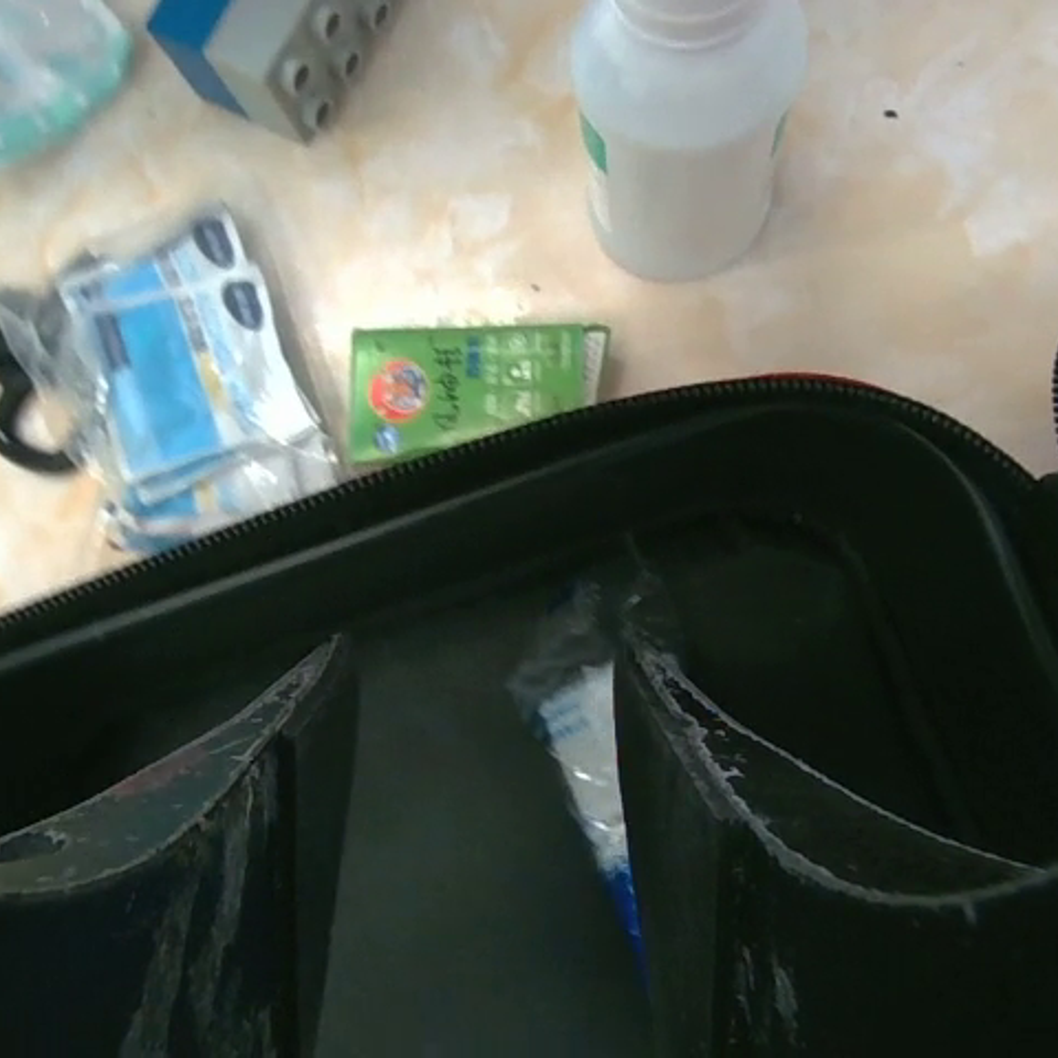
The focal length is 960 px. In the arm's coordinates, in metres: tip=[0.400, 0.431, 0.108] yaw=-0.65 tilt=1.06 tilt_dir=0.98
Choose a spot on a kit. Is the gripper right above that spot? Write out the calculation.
Kit: at (1032, 710)
Spot straight below the gripper: (522, 682)
Gap right in the picture ≈ 0.087 m
Gap up in the picture ≈ -0.007 m
Picture right, in the arm's axes = (cos(yaw), sin(yaw)) = (cos(-0.65), sin(-0.65)) = (0.796, -0.605)
Picture up, in the arm's axes = (-sin(yaw), cos(yaw)) = (0.605, 0.796)
Move = gap right × picture right + gap up × picture up = 0.087 × (0.796, -0.605) + (-0.007) × (0.605, 0.796) = (0.065, -0.058) m
New position = tip + move = (0.400, 0.431) + (0.065, -0.058) = (0.465, 0.373) m
Length of the move = √(0.065² + (-0.058)²) = 0.087 m
Lined up (within 0.02 m)? 0.087 ≥ 0.02, so no
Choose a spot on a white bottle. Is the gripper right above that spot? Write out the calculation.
White bottle: at (686, 65)
Spot straight below the gripper: (522, 682)
Gap right in the picture ≈ 0.035 m
Gap up in the picture ≈ 0.106 m
Picture right, in the arm's axes = (cos(yaw), sin(yaw)) = (cos(-0.65), sin(-0.65)) = (0.796, -0.605)
Picture up, in the arm's axes = (-sin(yaw), cos(yaw)) = (0.605, 0.796)
Move = gap right × picture right + gap up × picture up = 0.035 × (0.796, -0.605) + 0.106 × (0.605, 0.796) = (0.092, 0.063) m
New position = tip + move = (0.400, 0.431) + (0.092, 0.063) = (0.492, 0.494) m
Length of the move = √(0.092² + 0.063²) = 0.112 m
Lined up (within 0.02 m)? 0.112 ≥ 0.02, so no
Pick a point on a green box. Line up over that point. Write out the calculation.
Green box: at (452, 384)
Spot straight below the gripper: (522, 682)
Gap right in the picture ≈ -0.017 m
Gap up in the picture ≈ 0.070 m
Picture right, in the arm's axes = (cos(yaw), sin(yaw)) = (cos(-0.65), sin(-0.65)) = (0.796, -0.605)
Picture up, in the arm's axes = (-sin(yaw), cos(yaw)) = (0.605, 0.796)
Move = gap right × picture right + gap up × picture up = -0.017 × (0.796, -0.605) + 0.070 × (0.605, 0.796) = (0.029, 0.066) m
New position = tip + move = (0.400, 0.431) + (0.029, 0.066) = (0.429, 0.497) m
Length of the move = √(0.029² + 0.066²) = 0.072 m
Lined up already (within 0.02 m)? 0.072 ≥ 0.02, so no
